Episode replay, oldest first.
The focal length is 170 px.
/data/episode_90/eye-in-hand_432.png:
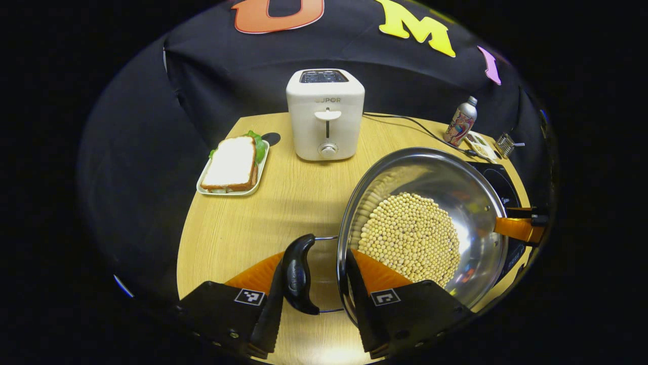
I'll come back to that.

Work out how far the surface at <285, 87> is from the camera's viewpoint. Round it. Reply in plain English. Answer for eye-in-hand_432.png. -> The distance between the camera and the surface at <285, 87> comes out to 0.40 m.
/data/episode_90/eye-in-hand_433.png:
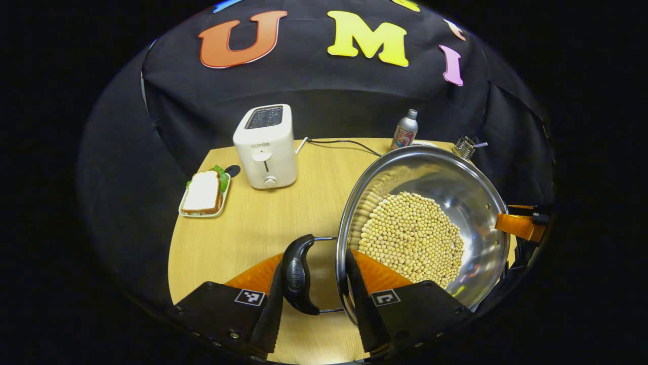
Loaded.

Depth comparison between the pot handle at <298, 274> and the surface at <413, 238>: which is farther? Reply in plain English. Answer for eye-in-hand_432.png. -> When the pot handle at <298, 274> and the surface at <413, 238> are compared by camera distance, the farther is the surface at <413, 238>.
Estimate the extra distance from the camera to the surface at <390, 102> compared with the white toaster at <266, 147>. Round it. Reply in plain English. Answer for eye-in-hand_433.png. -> The depth of the surface at <390, 102> minus the depth of the white toaster at <266, 147> comes out to 0.27 m.
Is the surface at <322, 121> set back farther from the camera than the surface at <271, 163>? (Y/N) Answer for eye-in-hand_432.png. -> N.
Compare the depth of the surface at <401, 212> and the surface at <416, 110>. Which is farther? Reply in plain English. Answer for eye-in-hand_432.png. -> Of the pair the surface at <401, 212> and the surface at <416, 110>, the one farther out is the surface at <416, 110>.
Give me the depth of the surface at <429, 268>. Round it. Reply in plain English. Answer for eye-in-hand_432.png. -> The camera is separated from the surface at <429, 268> by 0.14 m.
